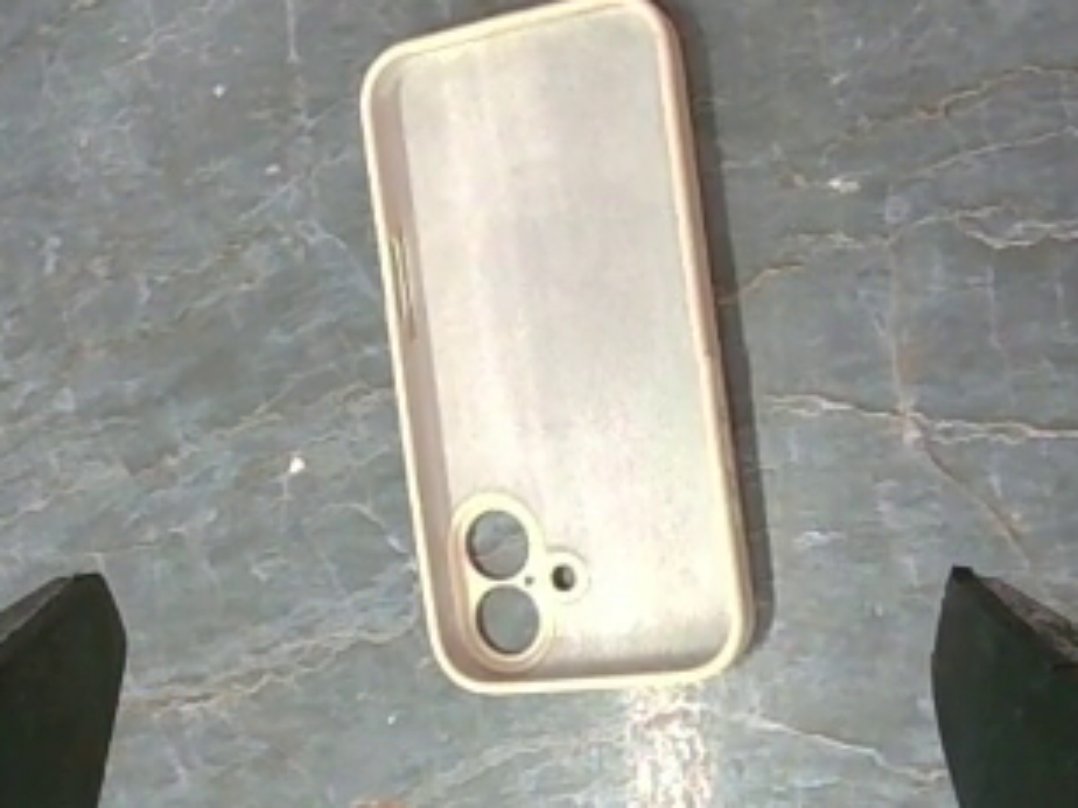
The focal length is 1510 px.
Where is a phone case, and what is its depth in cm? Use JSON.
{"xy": [523, 110], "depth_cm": 34.5}
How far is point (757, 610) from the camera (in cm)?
33.1
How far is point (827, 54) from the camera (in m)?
0.320
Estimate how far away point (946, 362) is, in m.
0.312
